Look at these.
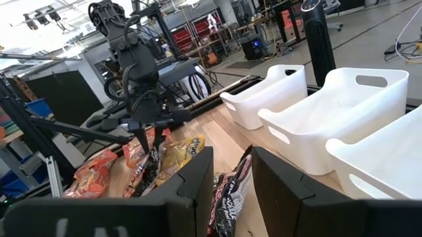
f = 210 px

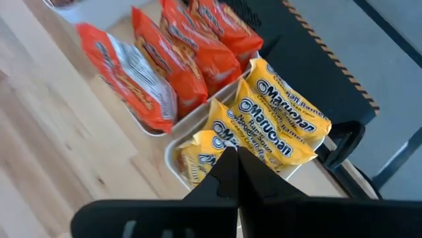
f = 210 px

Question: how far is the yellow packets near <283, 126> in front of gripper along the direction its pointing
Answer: About 17.1 cm.

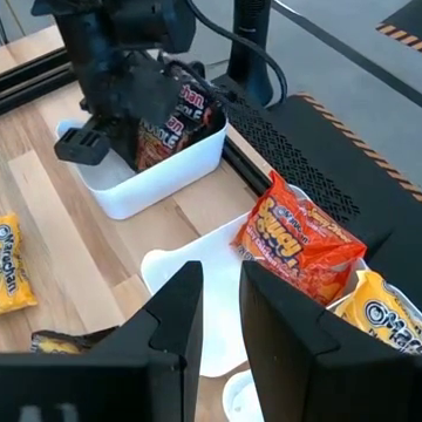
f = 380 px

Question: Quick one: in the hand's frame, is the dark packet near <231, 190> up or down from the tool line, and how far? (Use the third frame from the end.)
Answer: 13.4 cm down.

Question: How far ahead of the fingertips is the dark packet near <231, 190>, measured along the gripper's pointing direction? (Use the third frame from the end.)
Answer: About 13.8 cm.

